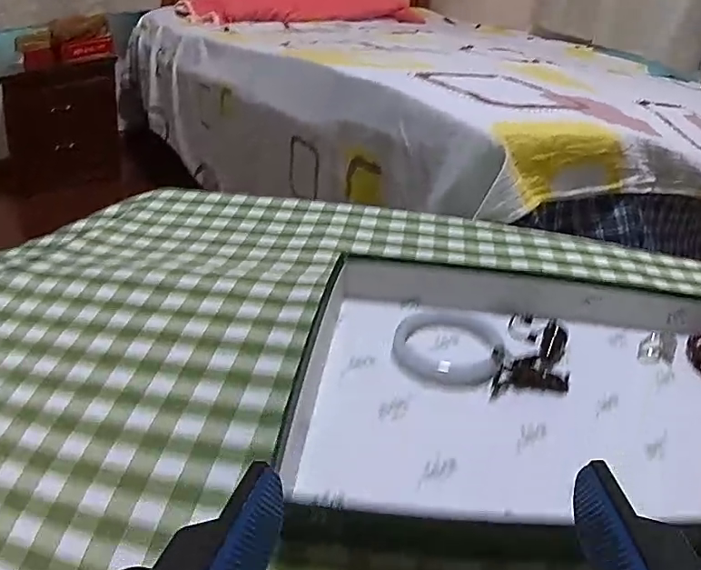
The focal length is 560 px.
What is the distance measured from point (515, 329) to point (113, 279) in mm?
302

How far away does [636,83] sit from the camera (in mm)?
1277

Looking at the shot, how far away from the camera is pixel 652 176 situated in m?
0.719

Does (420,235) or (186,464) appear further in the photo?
(420,235)

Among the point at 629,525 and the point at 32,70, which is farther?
the point at 32,70

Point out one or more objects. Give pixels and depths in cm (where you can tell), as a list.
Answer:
- white-lined tray (330,336)
- nightstand (62,118): 183.9 cm
- bed (429,109): 64.6 cm
- white bangle (447,349)
- dark bead pendant (534,364): 32.7 cm
- small silver ring (661,345)

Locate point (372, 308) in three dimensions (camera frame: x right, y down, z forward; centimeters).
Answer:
(1.5, 1.6, 38.2)

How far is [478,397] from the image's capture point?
307mm

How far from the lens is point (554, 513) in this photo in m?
0.235

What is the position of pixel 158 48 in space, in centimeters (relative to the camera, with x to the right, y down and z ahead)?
(-68.0, -81.4, 173.6)

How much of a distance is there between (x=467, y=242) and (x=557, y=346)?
0.210m

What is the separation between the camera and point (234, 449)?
270 millimetres

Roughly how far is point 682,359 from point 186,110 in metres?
1.453

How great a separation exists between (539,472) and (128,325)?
274 millimetres

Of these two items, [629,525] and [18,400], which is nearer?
[629,525]

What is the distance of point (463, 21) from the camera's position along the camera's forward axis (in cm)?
255.3

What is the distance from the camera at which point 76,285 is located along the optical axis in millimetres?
401

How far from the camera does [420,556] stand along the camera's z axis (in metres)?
0.216
